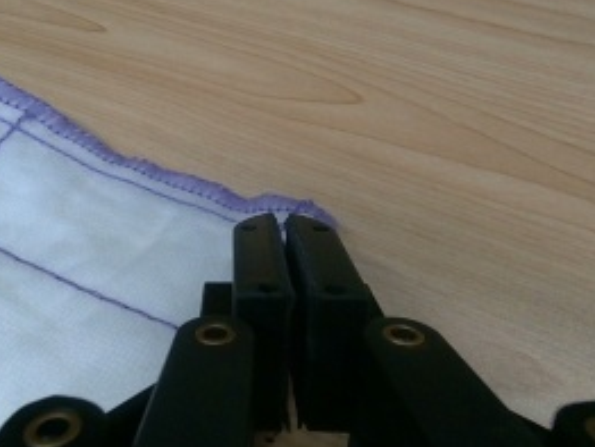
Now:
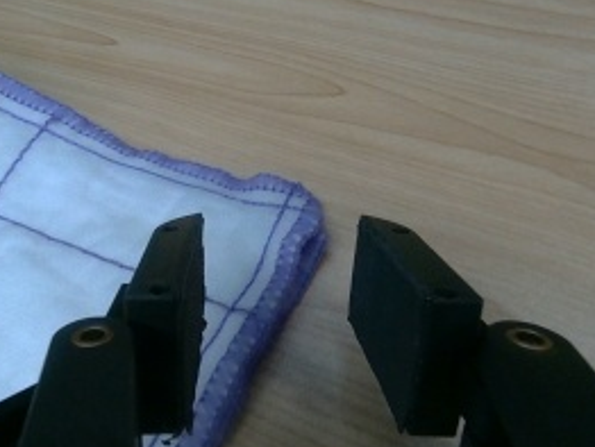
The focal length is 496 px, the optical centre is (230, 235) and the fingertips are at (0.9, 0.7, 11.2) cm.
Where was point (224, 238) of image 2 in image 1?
[222, 268]
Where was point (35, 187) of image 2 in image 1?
[2, 196]
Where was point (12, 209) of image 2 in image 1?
out of view
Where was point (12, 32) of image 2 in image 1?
out of view
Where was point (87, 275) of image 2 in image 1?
[60, 307]
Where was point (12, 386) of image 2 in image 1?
out of view
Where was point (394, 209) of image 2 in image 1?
[417, 242]
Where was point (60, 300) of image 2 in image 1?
[26, 338]
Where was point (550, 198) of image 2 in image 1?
out of view
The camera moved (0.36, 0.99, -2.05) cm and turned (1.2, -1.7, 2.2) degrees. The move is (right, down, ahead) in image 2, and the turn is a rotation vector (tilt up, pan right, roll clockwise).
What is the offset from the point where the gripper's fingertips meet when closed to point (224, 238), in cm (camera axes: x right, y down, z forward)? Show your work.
Same point in image 1: (222, 268)
Lens distortion: small
Corrected for the turn = (222, 268) rotated by (-1.2, 1.7, -2.2) degrees = (238, 278)
Shift in y = 278 − 238 = 40 px
Pixels from centre = 278 − 235 = 43 px
Depth = (focal length × move down − pixels from centre × move ahead) ÷ shift = (496 × 0.99 − 43 × (-2.05)) ÷ 40 = (491.04 − (-88.15)) ÷ 40 = 579.19 ÷ 40 = 14.5 cm
Right of the camera = (x − centre x) × depth ÷ focal length = (224 − 230) × 14.5 ÷ 496 = -0.2 cm
Down from the camera = (y − centre y) × depth ÷ focal length = (238 − 235) × 14.5 ÷ 496 = 0.1 cm
Offset = (right, down, depth) − fingertips = (-0.2, 0.1, 14.5) − (0.9, 0.7, 11.2) = (-1.1, -0.6, 3.3) cm
If I closed now, would that point be between the fingertips? no
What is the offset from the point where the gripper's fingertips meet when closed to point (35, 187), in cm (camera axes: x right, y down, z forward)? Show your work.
Same point in image 1: (2, 196)
Lens distortion: small
Corrected for the turn = (2, 196) rotated by (-1.2, 1.7, -2.2) degrees = (19, 215)
Shift in y = 215 − 187 = 28 px
Pixels from centre = 215 − 235 = -20 px
Depth = (focal length × move down − pixels from centre × move ahead) ÷ shift = (496 × 0.99 − (-20) × (-2.05)) ÷ 28 = (491.04 − 41) ÷ 28 = 450.04 ÷ 28 = 16.1 cm
Right of the camera = (x − centre x) × depth ÷ focal length = (35 − 230) × 16.1 ÷ 496 = -6.3 cm
Down from the camera = (y − centre y) × depth ÷ focal length = (187 − 235) × 16.1 ÷ 496 = -1.6 cm
Offset = (right, down, depth) − fingertips = (-6.3, -1.6, 16.1) − (0.9, 0.7, 11.2) = (-7.2, -2.3, 4.9) cm
If I closed now, would that point be between the fingertips? no
